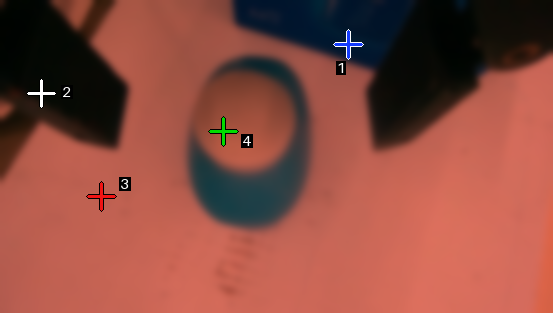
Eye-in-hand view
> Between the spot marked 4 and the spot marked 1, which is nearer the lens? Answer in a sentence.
The spot marked 4 is closest.
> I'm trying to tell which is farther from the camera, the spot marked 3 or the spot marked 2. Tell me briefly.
The spot marked 3, I'd say.
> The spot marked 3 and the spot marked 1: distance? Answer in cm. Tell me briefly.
Roughly 28.7 cm.
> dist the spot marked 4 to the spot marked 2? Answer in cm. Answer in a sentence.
That's roughly 4.3 cm.
